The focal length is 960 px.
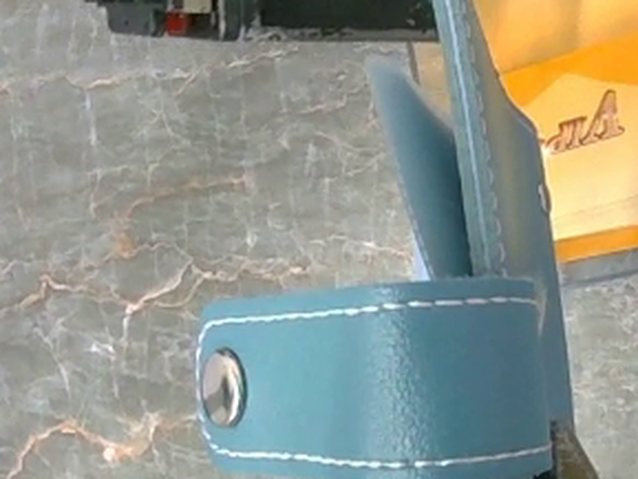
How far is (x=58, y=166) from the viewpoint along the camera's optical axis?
1.525 feet

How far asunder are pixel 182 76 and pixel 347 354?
13.59 inches

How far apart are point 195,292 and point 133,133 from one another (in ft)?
0.245

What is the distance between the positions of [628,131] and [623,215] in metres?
0.028

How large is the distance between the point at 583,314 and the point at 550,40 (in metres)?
0.100

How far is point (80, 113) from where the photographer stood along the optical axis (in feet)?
1.505

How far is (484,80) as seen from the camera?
0.120 m

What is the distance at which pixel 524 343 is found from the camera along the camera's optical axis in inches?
4.05

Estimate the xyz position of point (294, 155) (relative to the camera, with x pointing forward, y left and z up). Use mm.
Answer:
(403, 7, 33)

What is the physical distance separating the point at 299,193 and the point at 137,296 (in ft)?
0.300

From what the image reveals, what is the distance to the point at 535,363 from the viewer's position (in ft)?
0.342

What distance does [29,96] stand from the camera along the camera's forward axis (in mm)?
474

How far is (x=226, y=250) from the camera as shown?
0.419m

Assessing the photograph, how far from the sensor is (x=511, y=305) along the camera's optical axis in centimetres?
10.2

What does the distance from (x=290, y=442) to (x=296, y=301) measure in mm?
16

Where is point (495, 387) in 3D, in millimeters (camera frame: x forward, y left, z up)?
(99, -19, -16)

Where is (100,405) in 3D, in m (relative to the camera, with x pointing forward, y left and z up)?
(0.451, 0.094, -0.075)

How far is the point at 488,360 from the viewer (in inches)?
3.91
